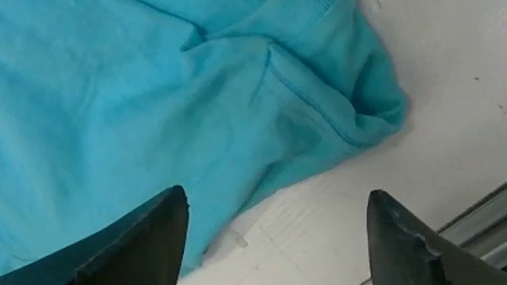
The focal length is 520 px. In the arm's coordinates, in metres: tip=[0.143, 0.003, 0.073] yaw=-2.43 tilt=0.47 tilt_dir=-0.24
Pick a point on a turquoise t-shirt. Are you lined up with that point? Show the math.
Turquoise t-shirt: pixel (74, 58)
Where the gripper would land: (316, 133)
Gap right in the image ≈ -0.109 m
Gap up in the image ≈ 0.012 m
Image right, in the arm's axes = (cos(yaw), sin(yaw)) = (cos(-2.43), sin(-2.43)) = (-0.757, -0.653)
Image up, in the arm's axes = (-sin(yaw), cos(yaw)) = (0.653, -0.757)
Move = gap right × image right + gap up × image up = -0.109 × (-0.757, -0.653) + 0.012 × (0.653, -0.757) = (0.090, 0.062) m
New position = tip + move = (0.143, 0.003) + (0.090, 0.062) = (0.233, 0.065) m
Distance to move = √(0.090² + 0.062²) = 0.109 m
Lined up (within 0.02 m)? 0.109 ≥ 0.02, so no
